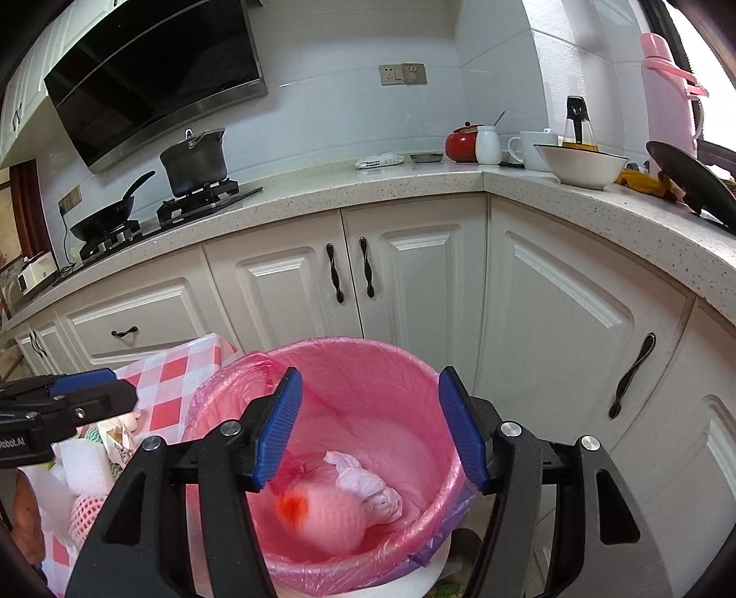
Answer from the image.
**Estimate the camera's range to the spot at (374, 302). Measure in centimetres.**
61.4 centimetres.

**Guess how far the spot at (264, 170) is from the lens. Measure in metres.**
0.949 metres.

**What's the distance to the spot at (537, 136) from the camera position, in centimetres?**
44.6 centimetres.

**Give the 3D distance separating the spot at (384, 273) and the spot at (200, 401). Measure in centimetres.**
43.3 centimetres.

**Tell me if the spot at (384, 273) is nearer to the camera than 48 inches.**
Yes.

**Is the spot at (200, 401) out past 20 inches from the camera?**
No.

